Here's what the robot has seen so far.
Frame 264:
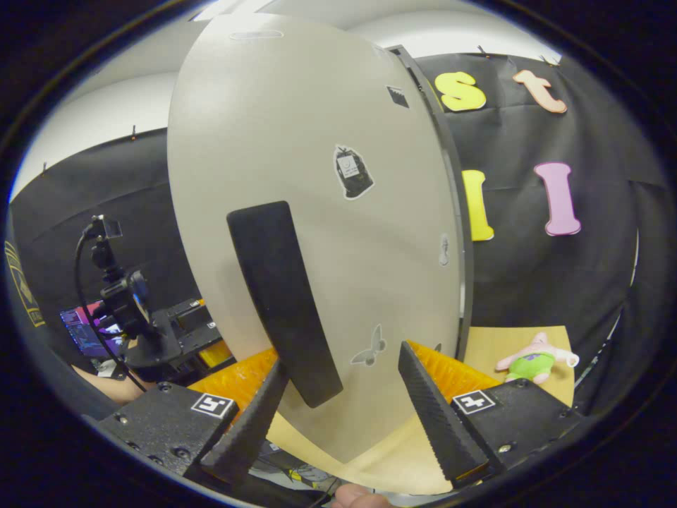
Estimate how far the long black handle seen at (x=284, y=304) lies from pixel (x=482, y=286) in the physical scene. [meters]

0.77 m

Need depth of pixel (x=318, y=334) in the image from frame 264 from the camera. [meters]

0.13 m

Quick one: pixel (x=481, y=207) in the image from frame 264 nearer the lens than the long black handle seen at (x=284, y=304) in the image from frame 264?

no

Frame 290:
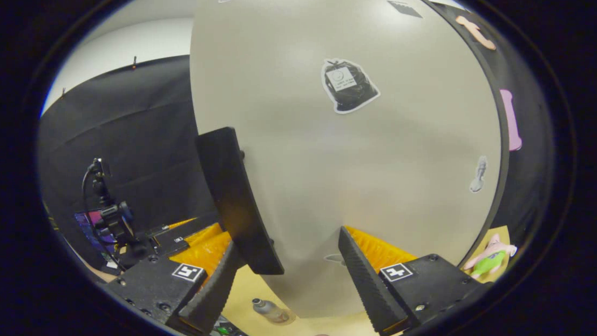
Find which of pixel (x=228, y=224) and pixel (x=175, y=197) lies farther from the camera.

pixel (x=175, y=197)

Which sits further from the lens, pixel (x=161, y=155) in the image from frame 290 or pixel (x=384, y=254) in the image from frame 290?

pixel (x=161, y=155) in the image from frame 290

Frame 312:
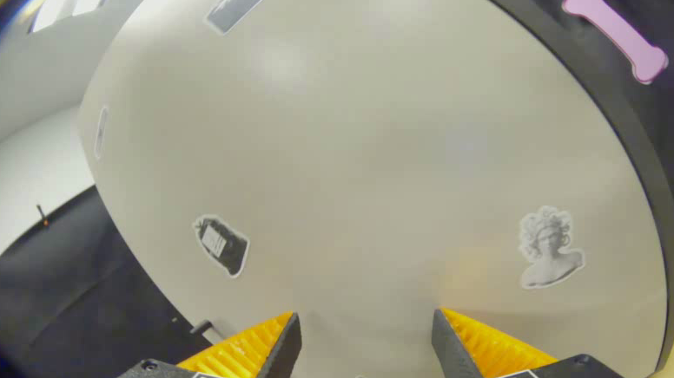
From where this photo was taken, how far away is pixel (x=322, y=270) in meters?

0.13 m

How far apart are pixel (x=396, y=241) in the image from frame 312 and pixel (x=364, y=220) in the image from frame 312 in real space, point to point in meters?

0.02 m

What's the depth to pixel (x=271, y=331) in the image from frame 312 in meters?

0.11 m

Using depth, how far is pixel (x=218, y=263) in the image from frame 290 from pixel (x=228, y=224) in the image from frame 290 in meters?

0.03 m

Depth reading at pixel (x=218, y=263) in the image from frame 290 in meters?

0.08 m

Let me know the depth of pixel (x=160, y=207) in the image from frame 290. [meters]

0.66 m

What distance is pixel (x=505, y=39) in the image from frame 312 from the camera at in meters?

0.10 m

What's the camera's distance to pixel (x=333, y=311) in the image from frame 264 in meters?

0.16 m

